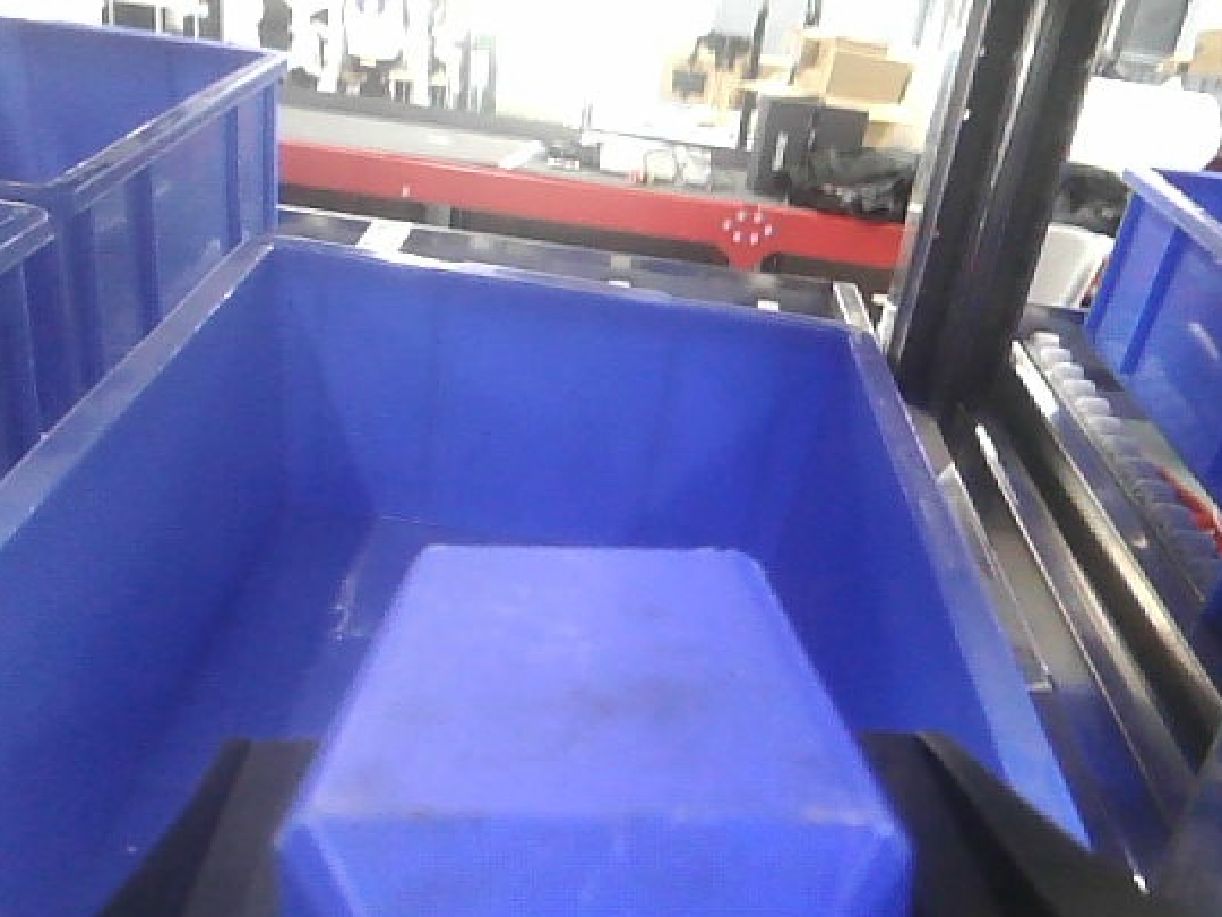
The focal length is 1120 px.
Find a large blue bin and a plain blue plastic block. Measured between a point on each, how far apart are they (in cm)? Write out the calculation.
Large blue bin: at (136, 134), depth ≈ 76.3 cm
Plain blue plastic block: at (589, 804), depth ≈ 7.1 cm
Difference in the image plane ≈ 40.2 cm
Depth difference = 76.3 − 7.1 = 69.2 cm
Straight-line distance = √(difference in the image plane² + depth difference²) = √(40.2² + 69.2²) = 80.0 cm
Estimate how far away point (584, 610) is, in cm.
9.9
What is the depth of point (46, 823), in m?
0.42
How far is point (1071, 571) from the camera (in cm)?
76.3
